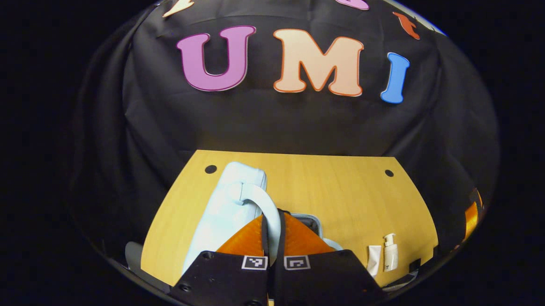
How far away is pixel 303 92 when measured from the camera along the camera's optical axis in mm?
505

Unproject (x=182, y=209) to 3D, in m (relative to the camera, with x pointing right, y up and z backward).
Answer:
(-0.309, -0.220, -0.412)

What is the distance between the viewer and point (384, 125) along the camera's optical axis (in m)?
0.58

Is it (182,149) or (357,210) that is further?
(182,149)

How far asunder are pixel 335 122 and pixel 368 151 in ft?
1.01

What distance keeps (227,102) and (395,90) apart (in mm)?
735

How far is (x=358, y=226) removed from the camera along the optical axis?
0.37 metres

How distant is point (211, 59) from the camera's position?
1.334ft

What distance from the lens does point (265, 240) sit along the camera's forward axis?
90 millimetres

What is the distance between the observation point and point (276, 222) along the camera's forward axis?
0.12 m

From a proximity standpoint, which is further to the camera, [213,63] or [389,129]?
[389,129]

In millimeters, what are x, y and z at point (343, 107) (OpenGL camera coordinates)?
(290, 213, -538)

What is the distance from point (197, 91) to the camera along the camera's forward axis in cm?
49.6

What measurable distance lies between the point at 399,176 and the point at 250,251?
79.7cm

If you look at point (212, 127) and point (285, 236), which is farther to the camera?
point (212, 127)

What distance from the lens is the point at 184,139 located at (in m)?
0.66

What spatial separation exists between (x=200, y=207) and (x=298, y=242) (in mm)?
450

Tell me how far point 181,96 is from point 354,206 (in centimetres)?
83.2

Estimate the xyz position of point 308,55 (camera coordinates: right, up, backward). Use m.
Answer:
(0.121, 0.380, -0.400)

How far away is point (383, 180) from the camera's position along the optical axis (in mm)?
527

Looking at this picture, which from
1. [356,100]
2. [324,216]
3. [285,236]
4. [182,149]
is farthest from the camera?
[182,149]

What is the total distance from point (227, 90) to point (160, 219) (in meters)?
0.58

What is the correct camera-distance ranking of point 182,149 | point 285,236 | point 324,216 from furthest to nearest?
point 182,149 → point 324,216 → point 285,236
